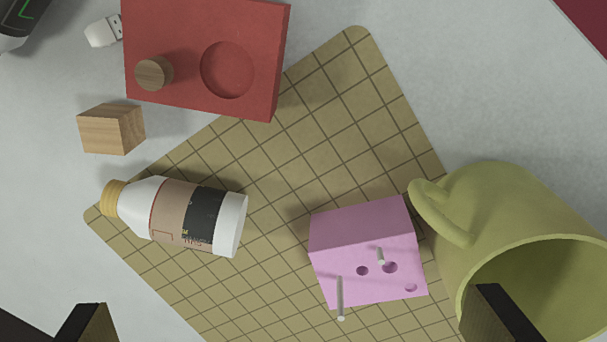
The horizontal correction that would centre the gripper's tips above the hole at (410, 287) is 12.7 cm.
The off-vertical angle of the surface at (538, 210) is 0°.
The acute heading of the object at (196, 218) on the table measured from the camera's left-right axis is 12°.
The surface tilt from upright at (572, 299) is 0°.
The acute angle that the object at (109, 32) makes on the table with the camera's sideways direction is 17°.
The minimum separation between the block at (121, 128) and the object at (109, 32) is 4.1 cm.
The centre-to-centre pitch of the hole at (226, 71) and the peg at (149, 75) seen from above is 4.4 cm.
